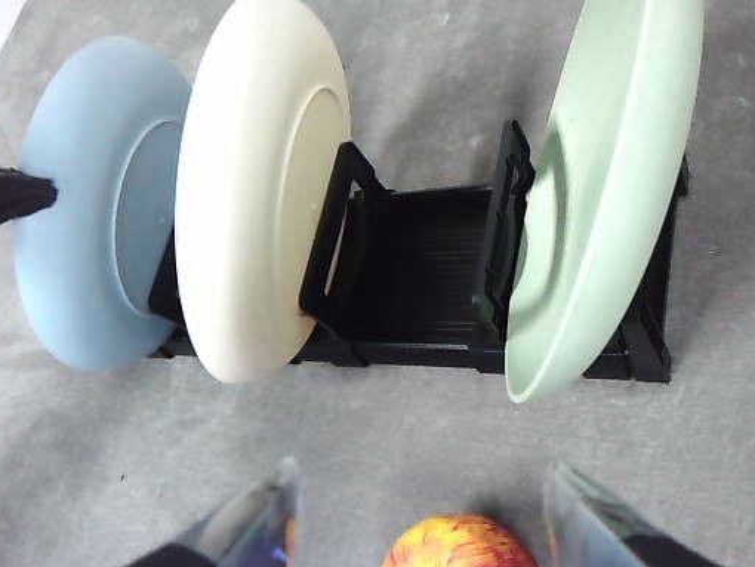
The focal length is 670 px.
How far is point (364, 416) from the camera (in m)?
0.40
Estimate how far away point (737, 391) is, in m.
0.31
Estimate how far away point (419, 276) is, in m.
0.41
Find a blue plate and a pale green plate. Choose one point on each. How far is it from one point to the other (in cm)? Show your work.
Blue plate: pixel (105, 129), depth ≈ 34.5 cm
Pale green plate: pixel (622, 114), depth ≈ 18.6 cm
Difference in the image plane ≈ 22.4 cm
Depth difference = 34.5 - 18.6 = 15.9 cm
Total distance = √(difference in the image plane² + depth difference²) = √(22.4² + 15.9²) = 27.5 cm
